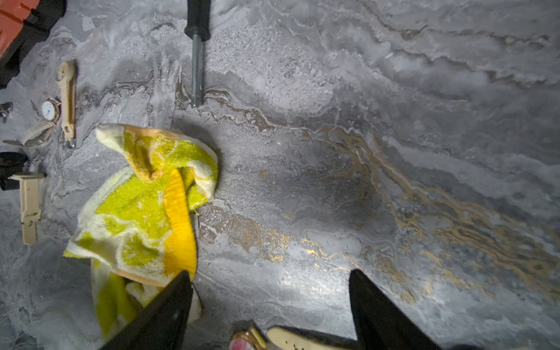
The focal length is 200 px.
Q1. If the goal is alignment with the cloth at pixel x=135, y=236, is the correct sideways move for the gripper right or left?
A1. left

Q2. Which direction should the gripper move sideways to line up with the black-handled screwdriver at pixel x=197, y=31?
A2. left

Q3. Which vertical direction in the image is the black-handled screwdriver at pixel x=197, y=31 from the cloth at pixel x=135, y=236? Answer up or down.
A3. up

